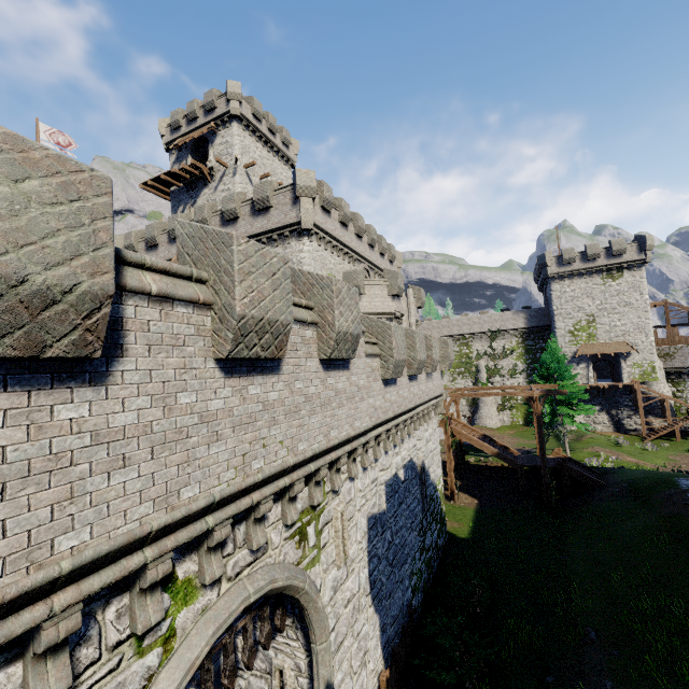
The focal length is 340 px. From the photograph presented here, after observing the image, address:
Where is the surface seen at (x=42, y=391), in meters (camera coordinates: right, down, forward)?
(-2.78, 0.43, 3.17)

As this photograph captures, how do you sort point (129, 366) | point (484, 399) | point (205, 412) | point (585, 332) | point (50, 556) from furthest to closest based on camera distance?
point (484, 399), point (585, 332), point (205, 412), point (129, 366), point (50, 556)

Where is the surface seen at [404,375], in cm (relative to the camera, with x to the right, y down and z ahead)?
(235, 121, 1355)

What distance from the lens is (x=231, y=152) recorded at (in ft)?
112

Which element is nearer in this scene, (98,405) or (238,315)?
(98,405)

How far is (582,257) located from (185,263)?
166ft

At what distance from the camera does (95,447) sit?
3516 millimetres

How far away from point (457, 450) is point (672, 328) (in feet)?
110

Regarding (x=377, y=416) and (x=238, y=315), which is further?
(x=377, y=416)

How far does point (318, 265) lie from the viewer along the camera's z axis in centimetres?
2450

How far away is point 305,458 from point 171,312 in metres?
3.79

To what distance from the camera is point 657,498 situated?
60.1 ft

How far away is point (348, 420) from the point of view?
28.6 ft

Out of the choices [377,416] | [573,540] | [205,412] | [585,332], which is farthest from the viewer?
[585,332]

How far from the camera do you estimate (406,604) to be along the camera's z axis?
1282 centimetres

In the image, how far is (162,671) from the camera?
4.36m

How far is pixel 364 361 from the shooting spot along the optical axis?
32.8 feet

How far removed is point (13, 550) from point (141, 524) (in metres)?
1.13

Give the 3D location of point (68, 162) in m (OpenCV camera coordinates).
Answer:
(-2.46, -1.62, 3.07)

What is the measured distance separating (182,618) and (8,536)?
2913 millimetres

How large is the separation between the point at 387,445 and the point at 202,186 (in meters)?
35.0

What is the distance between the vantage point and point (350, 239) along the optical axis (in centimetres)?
2919

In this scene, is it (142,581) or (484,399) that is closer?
(142,581)
